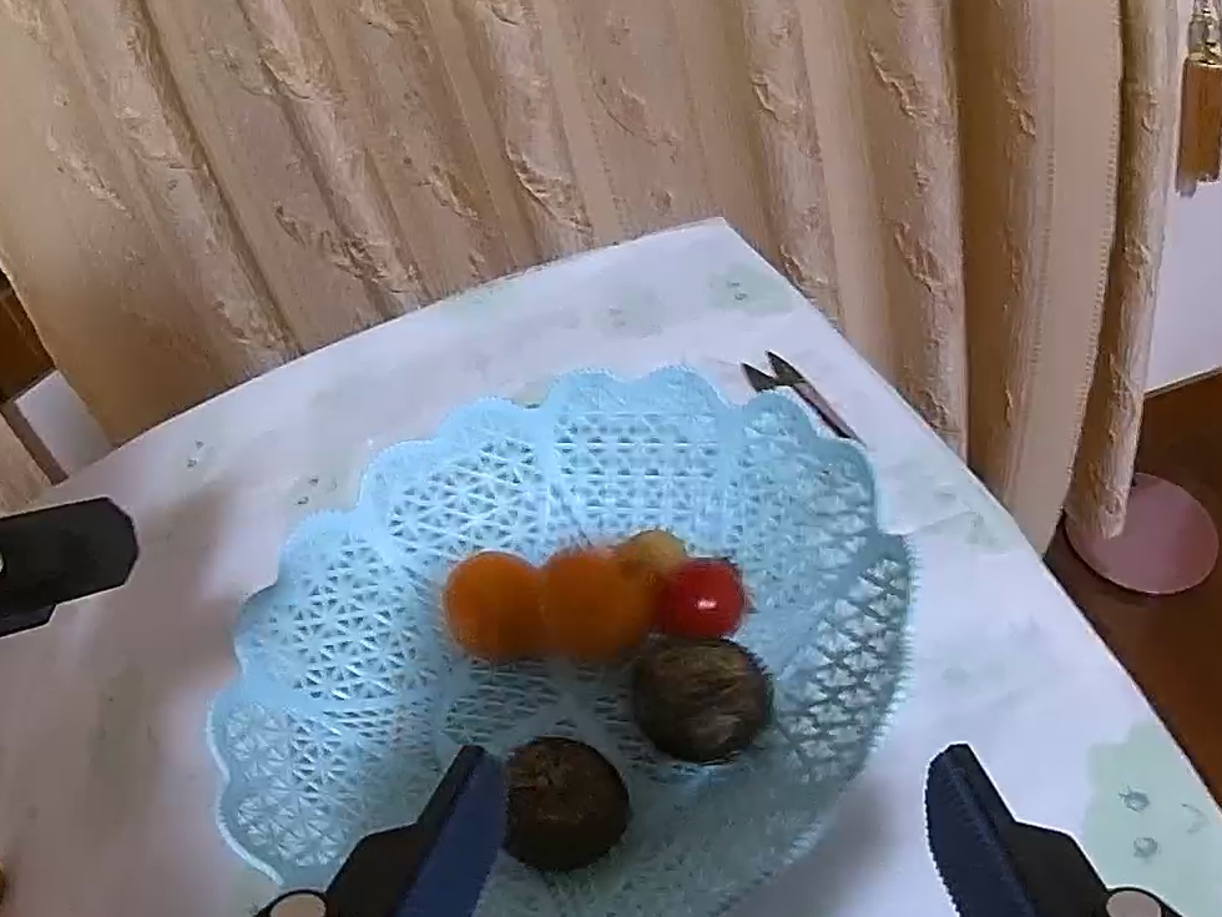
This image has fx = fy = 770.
(1) If my eyes are on the red fruit at (706,594) and I'm where the camera is, should I glance left or right to spot the orange fruit at (491,599)?
Solution: left
(2) Would it be false to say the red fruit at (706,594) is to the left of the orange fruit at (491,599) from the camera's view?
Solution: yes
(3) Which vertical edge of the picture, right or left, is furthest from the light blue lattice plate at (353,701)?
Solution: right
